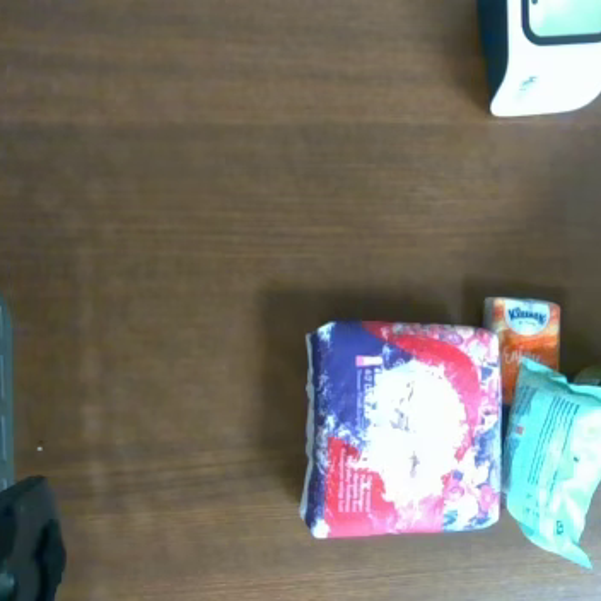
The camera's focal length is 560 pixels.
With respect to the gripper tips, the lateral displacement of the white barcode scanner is 15 cm right.
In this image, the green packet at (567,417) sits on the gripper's right.
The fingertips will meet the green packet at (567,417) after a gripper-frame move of 14 cm right, 14 cm down and 21 cm forward.
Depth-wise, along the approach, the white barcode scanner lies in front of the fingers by 36 cm.
